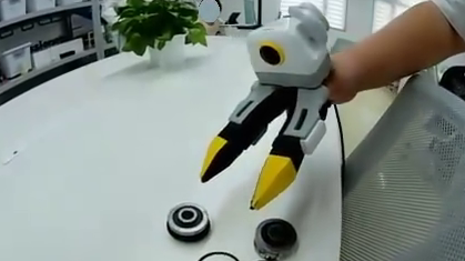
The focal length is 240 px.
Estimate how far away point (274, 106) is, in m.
0.249
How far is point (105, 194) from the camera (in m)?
0.282
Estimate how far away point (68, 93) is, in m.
0.655
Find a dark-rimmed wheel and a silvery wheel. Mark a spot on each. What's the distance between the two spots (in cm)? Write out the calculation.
Dark-rimmed wheel: at (189, 223), depth ~ 22.7 cm
Silvery wheel: at (276, 238), depth ~ 21.4 cm
Gap in the image plane ~ 8.6 cm
Depth gap = 22.7 - 21.4 = 1.3 cm
Distance = sqrt(gap in the image plane**2 + depth gap**2) = sqrt(8.6**2 + 1.3**2) = 8.7 cm
